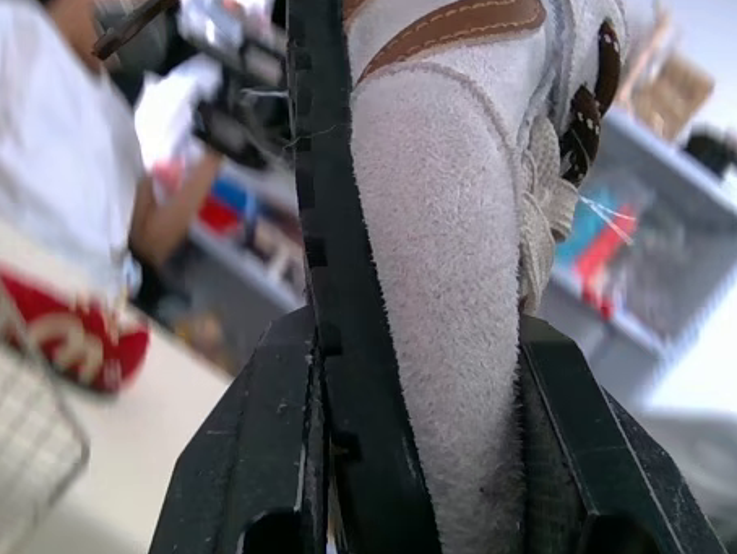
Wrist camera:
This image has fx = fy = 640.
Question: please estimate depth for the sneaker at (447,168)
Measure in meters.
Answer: 0.084

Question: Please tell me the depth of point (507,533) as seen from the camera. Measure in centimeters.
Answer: 7.1

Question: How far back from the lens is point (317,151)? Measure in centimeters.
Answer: 9.4

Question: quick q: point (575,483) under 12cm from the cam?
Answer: yep

